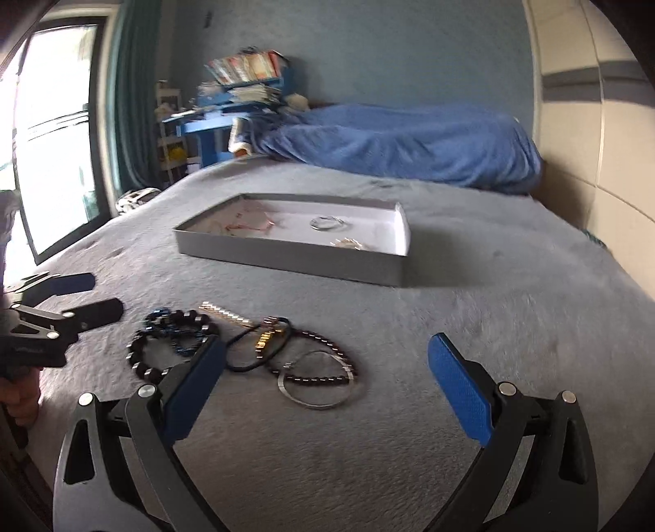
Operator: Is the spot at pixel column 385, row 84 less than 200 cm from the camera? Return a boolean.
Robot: true
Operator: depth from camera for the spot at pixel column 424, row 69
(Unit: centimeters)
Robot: Maybe 125.7 cm.
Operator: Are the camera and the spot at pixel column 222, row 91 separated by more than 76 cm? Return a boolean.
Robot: true
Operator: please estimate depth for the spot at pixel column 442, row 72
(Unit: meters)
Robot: Approximately 1.227 m.
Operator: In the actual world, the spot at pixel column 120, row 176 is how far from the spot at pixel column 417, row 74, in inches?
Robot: Roughly 91.4 in in a straight line.
